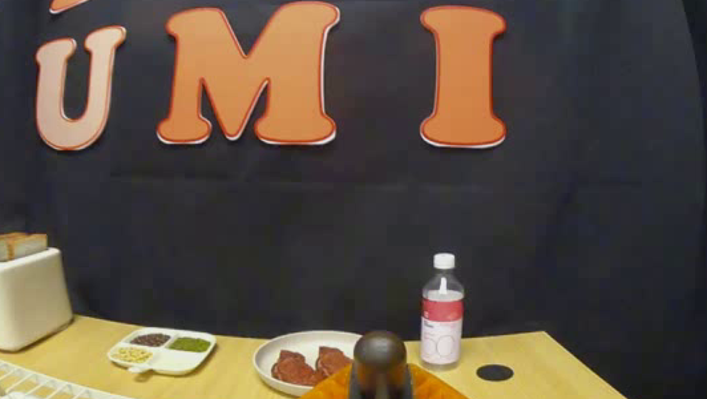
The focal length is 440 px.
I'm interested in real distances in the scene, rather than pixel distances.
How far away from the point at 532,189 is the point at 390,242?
0.897 ft

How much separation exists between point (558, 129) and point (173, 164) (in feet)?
2.33

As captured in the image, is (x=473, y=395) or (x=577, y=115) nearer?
(x=473, y=395)

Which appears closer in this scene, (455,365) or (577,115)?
(455,365)

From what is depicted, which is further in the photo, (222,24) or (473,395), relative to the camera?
(222,24)

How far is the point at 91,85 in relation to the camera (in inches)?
30.39

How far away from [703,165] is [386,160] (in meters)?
0.68

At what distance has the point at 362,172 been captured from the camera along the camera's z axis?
0.73 meters

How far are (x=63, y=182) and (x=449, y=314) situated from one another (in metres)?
0.80

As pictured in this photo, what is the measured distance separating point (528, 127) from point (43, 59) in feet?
3.54

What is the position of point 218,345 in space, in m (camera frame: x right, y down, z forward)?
(-0.213, 0.261, 0.626)

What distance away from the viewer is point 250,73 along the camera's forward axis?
743mm

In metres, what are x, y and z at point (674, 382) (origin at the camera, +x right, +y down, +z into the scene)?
(0.691, 0.469, 0.676)

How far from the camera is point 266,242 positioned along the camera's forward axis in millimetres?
744

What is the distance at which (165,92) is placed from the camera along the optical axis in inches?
29.86

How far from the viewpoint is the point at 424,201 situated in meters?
0.73

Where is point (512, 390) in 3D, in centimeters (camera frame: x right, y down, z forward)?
(19.3, 27.4, 46.7)

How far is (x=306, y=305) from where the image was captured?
740mm

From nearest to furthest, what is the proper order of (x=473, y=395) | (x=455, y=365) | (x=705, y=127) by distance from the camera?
1. (x=473, y=395)
2. (x=455, y=365)
3. (x=705, y=127)

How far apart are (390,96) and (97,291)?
72.5 cm

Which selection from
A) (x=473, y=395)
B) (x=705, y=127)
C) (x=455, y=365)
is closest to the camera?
(x=473, y=395)

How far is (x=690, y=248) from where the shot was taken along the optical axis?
69.4 cm

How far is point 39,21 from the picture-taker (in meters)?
0.79
